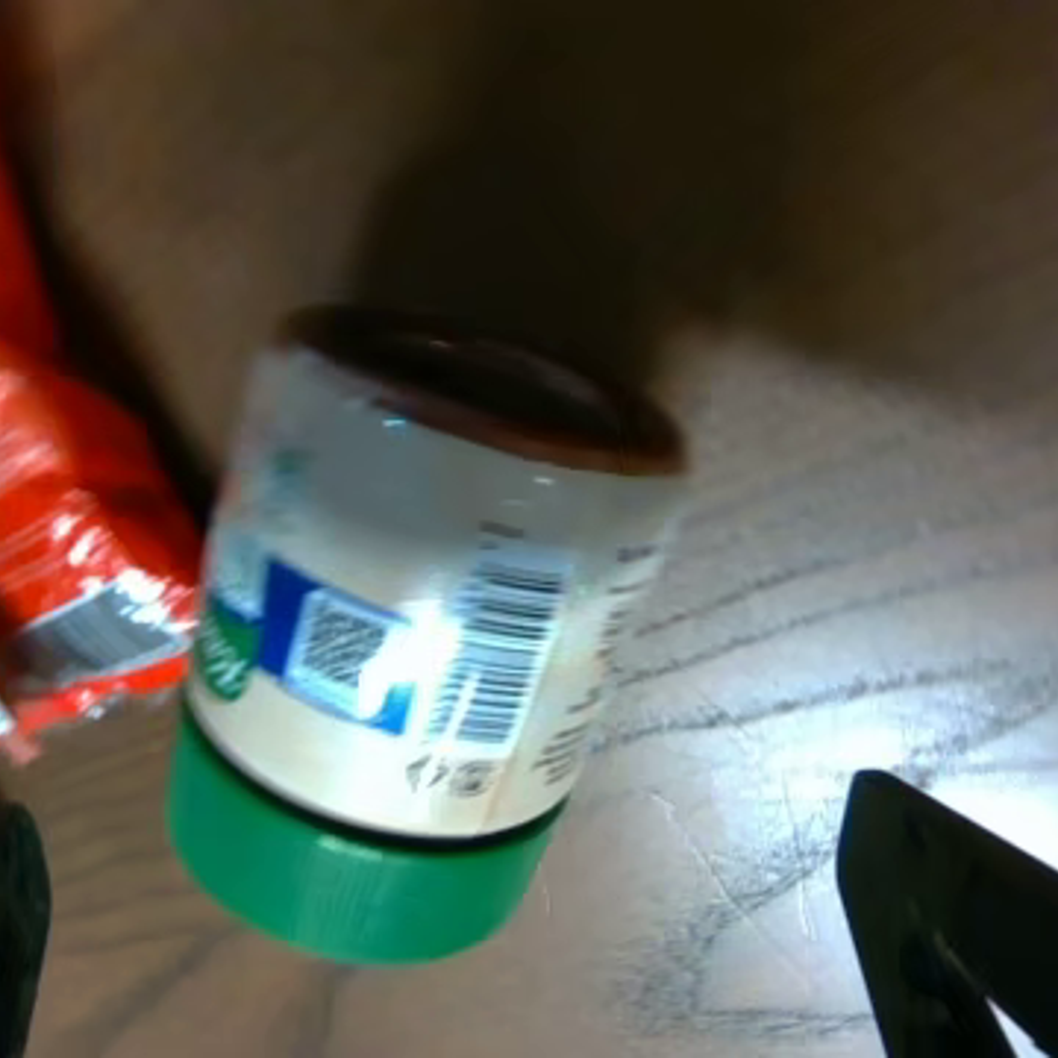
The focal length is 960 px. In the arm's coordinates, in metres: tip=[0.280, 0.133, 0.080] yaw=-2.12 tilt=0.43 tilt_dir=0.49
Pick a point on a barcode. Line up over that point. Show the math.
Barcode: at (509, 592)
Spot straight below the gripper: (515, 739)
Offset right in the picture ≈ 0.000 m
Offset up in the picture ≈ 0.021 m
Picture right, in the arm's axes = (cos(yaw), sin(yaw)) = (cos(-2.12), sin(-2.12)) = (-0.522, -0.853)
Picture up, in the arm's axes = (-sin(yaw), cos(yaw)) = (0.853, -0.522)
Move = offset right · picture right + offset up · picture up = 0.000 · (-0.522, -0.853) + 0.021 · (0.853, -0.522) = (0.018, -0.011) m
Goal = tip + move = (0.280, 0.133) + (0.018, -0.011) = (0.298, 0.122) m
Distance to move = √(0.018² + (-0.011)²) = 0.021 m
Already lined up (within 0.02 m)? 0.021 ≥ 0.02, so no
